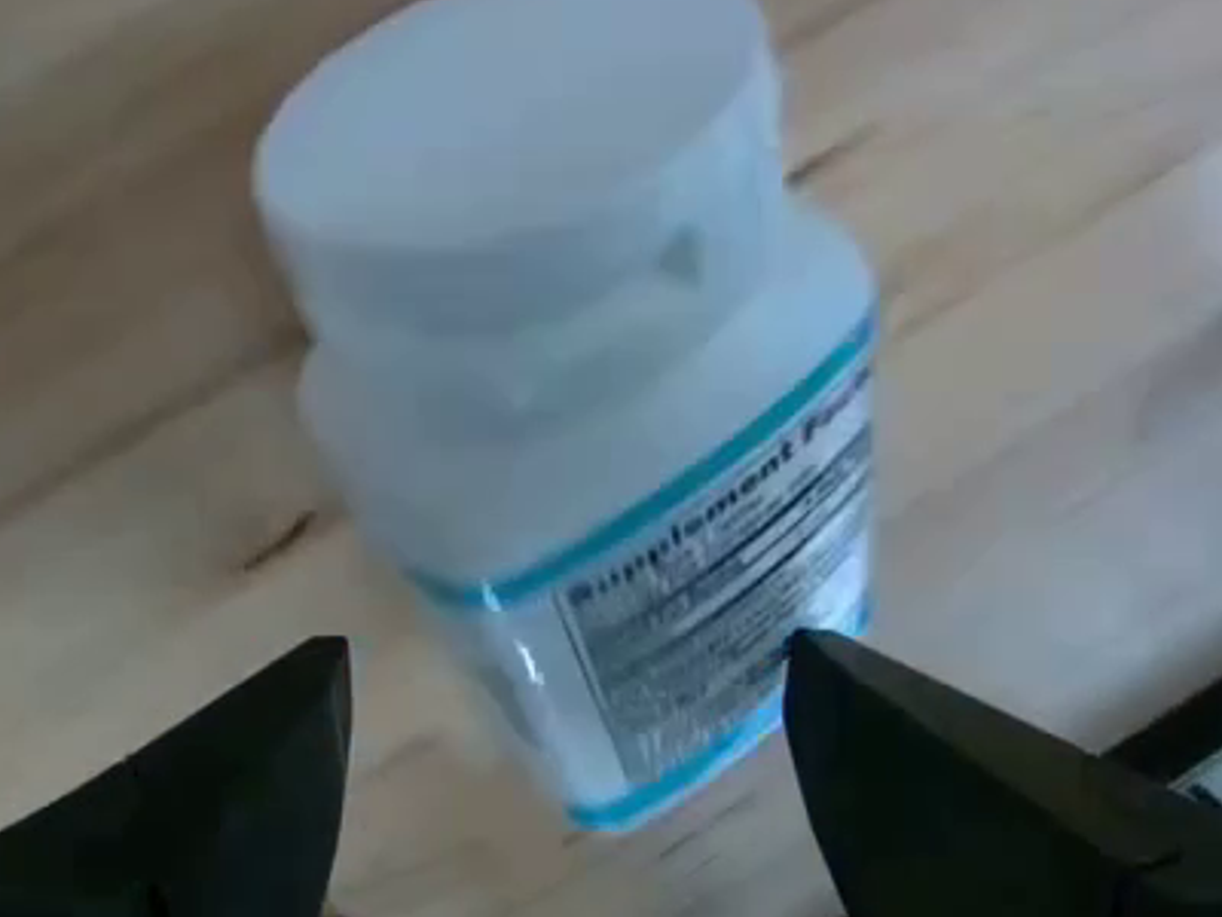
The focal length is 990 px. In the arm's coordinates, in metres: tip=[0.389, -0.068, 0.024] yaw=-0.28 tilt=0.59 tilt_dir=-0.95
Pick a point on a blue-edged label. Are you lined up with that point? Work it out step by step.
Blue-edged label: at (716, 588)
Where the gripper would land: (568, 675)
Offset right in the picture ~ 0.009 m
Offset up in the picture ~ 0.019 m
Picture right, in the arm's axes = (cos(yaw), sin(yaw)) = (cos(-0.28), sin(-0.28)) = (0.961, -0.276)
Picture up, in the arm's axes = (-sin(yaw), cos(yaw)) = (0.276, 0.961)
Move = offset right * picture right + offset up * picture up = 0.009 * (0.961, -0.276) + 0.019 * (0.276, 0.961) = (0.014, 0.016) m
Target = tip + move = (0.389, -0.068) + (0.014, 0.016) = (0.403, -0.052) m
Length of the move = sqrt(0.014**2 + 0.016**2) = 0.021 m
Lined up (within 0.02 m)? 0.021 >= 0.02, so no
